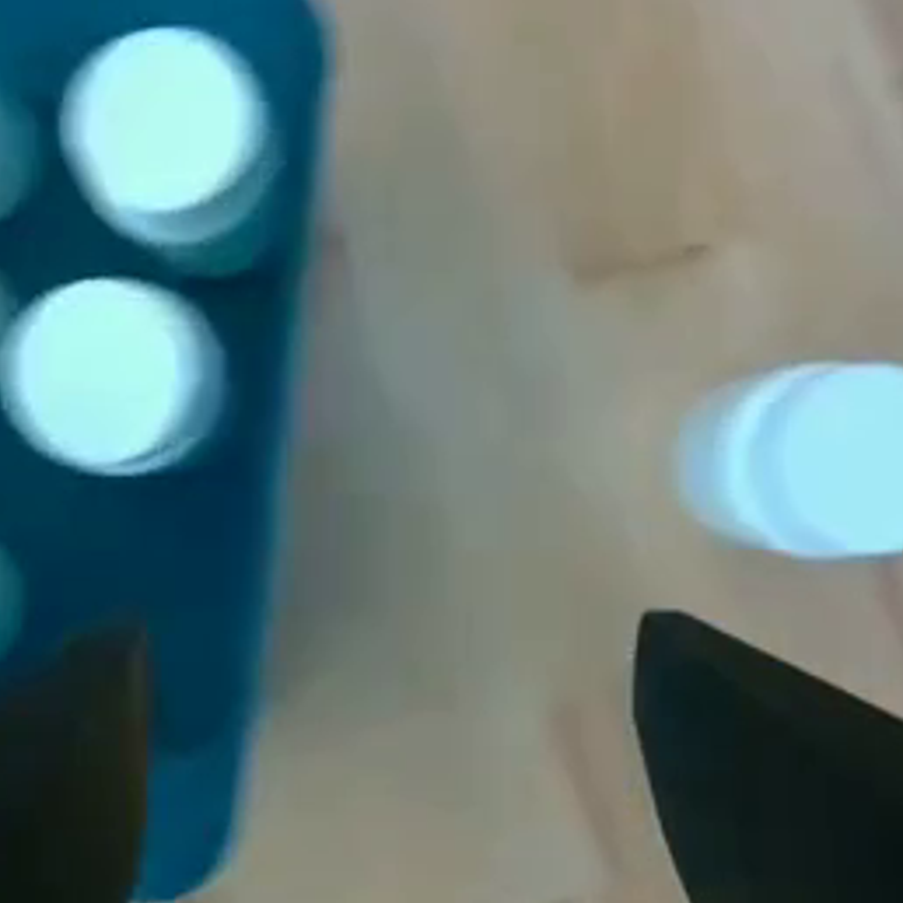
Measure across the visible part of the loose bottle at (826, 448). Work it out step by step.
Real span ≈ 3.9 cm
Edges: (826, 362), (826, 558)
Span in pixels = 558 - 362 = 196 px
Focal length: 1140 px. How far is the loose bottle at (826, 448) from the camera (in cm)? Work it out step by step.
Distance from the camera = focal length * real span / span in pixels = 1140 * 3.9 / 196 = 22.7 cm
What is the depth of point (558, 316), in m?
0.295
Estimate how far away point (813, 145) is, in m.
0.293
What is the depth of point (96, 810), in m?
0.084
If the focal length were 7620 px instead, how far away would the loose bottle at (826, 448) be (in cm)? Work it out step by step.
Distance from the camera = focal length * real span / span in pixels = 7620 * 3.9 / 196 = 151.6 cm
